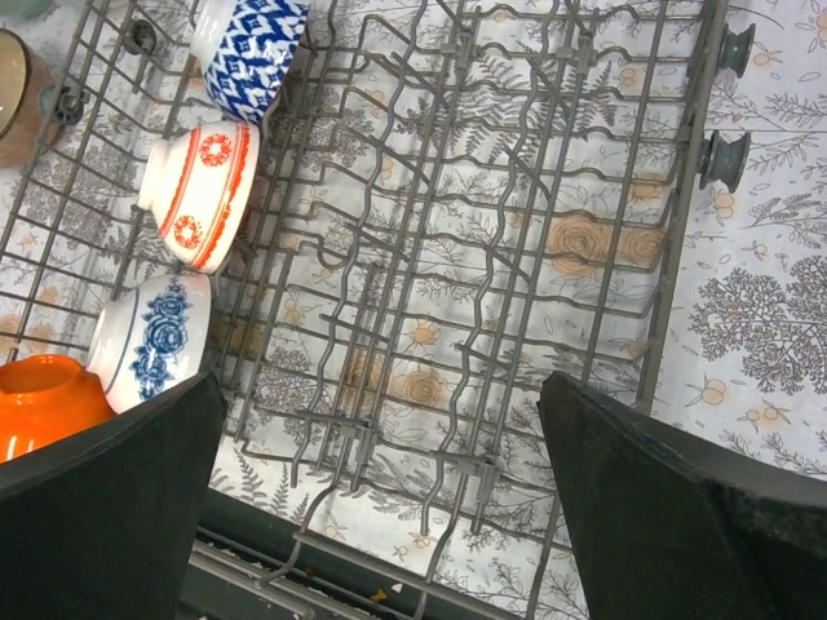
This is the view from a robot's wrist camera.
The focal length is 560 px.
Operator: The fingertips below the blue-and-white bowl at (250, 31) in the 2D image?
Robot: Yes.
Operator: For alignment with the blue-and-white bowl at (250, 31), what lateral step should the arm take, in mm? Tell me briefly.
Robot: Just about 88 mm left.
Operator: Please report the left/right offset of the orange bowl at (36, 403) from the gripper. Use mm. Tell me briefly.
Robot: 220 mm left, approximately.
